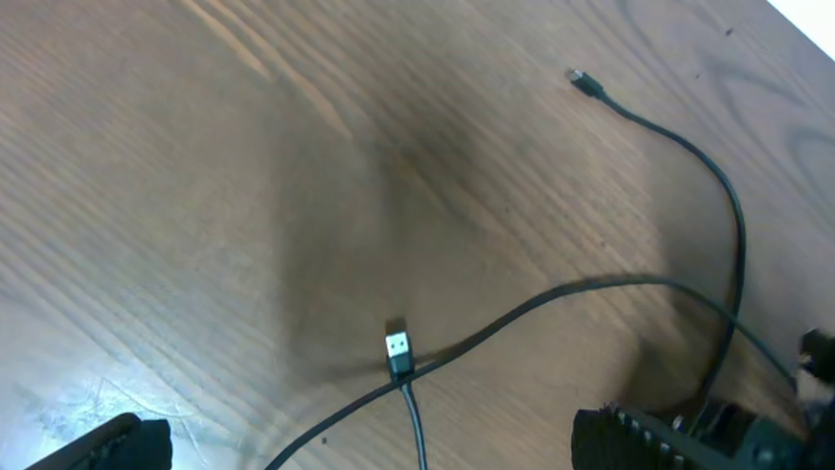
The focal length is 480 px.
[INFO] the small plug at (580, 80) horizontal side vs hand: right
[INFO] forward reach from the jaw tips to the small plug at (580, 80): 0.304 m
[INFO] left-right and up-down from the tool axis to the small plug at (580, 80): right by 0.155 m, up by 0.041 m
